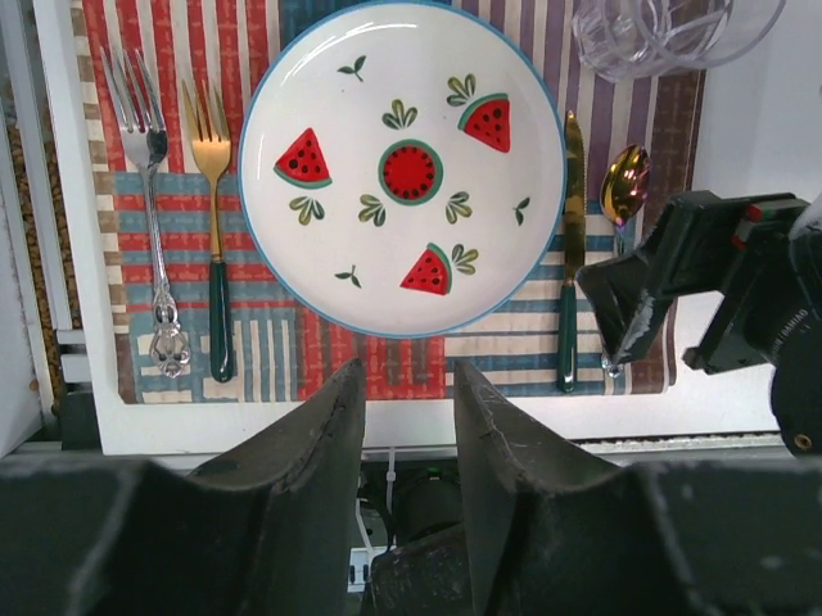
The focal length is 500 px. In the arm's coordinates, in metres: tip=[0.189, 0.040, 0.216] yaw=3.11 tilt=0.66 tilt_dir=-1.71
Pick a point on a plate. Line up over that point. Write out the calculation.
Plate: pixel (403, 148)
Where the gripper would land: (387, 272)
Offset right in the picture ≈ 0.011 m
Offset up in the picture ≈ 0.080 m
Picture right, in the arm's axes = (cos(yaw), sin(yaw)) = (cos(3.11), sin(3.11)) = (-1.000, 0.032)
Picture up, in the arm's axes = (-sin(yaw), cos(yaw)) = (-0.032, -1.000)
Move = offset right × picture right + offset up × picture up = 0.011 × (-1.000, 0.032) + 0.080 × (-0.032, -1.000) = (-0.014, -0.080) m
New position = tip + move = (0.189, 0.040) + (-0.014, -0.080) = (0.175, -0.040) m
Distance to move = √((-0.014)² + (-0.080)²) = 0.081 m
Lined up before the move (within 0.02 m)? 0.081 ≥ 0.02, so no
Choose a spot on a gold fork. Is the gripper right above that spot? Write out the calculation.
Gold fork: pixel (207, 118)
Where the gripper would land: (387, 272)
Offset right in the picture ≈ -0.111 m
Offset up in the picture ≈ 0.100 m
Picture right, in the arm's axes = (cos(yaw), sin(yaw)) = (cos(3.11), sin(3.11)) = (-1.000, 0.032)
Picture up, in the arm's axes = (-sin(yaw), cos(yaw)) = (-0.032, -1.000)
Move = offset right × picture right + offset up × picture up = -0.111 × (-1.000, 0.032) + 0.100 × (-0.032, -1.000) = (0.108, -0.104) m
New position = tip + move = (0.189, 0.040) + (0.108, -0.104) = (0.297, -0.064) m
Distance to move = √(0.108² + (-0.104)²) = 0.150 m
Lined up (within 0.02 m)? 0.150 ≥ 0.02, so no
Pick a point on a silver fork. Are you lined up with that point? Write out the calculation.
Silver fork: pixel (141, 122)
Where the gripper would land: (387, 272)
Offset right in the picture ≈ -0.150 m
Offset up in the picture ≈ 0.097 m
Picture right, in the arm's axes = (cos(yaw), sin(yaw)) = (cos(3.11), sin(3.11)) = (-1.000, 0.032)
Picture up, in the arm's axes = (-sin(yaw), cos(yaw)) = (-0.032, -1.000)
Move = offset right × picture right + offset up × picture up = -0.150 × (-1.000, 0.032) + 0.097 × (-0.032, -1.000) = (0.147, -0.102) m
New position = tip + move = (0.189, 0.040) + (0.147, -0.102) = (0.336, -0.062) m
Distance to move = √(0.147² + (-0.102)²) = 0.179 m
Lined up (within 0.02 m)? 0.179 ≥ 0.02, so no
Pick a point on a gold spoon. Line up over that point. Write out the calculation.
Gold spoon: pixel (623, 193)
Where the gripper would land: (387, 272)
Offset right in the picture ≈ 0.159 m
Offset up in the picture ≈ 0.052 m
Picture right, in the arm's axes = (cos(yaw), sin(yaw)) = (cos(3.11), sin(3.11)) = (-1.000, 0.032)
Picture up, in the arm's axes = (-sin(yaw), cos(yaw)) = (-0.032, -1.000)
Move = offset right × picture right + offset up × picture up = 0.159 × (-1.000, 0.032) + 0.052 × (-0.032, -1.000) = (-0.161, -0.047) m
New position = tip + move = (0.189, 0.040) + (-0.161, -0.047) = (0.028, -0.007) m
Distance to move = √((-0.161)² + (-0.047)²) = 0.168 m
Lined up before the move (within 0.02 m)? 0.168 ≥ 0.02, so no
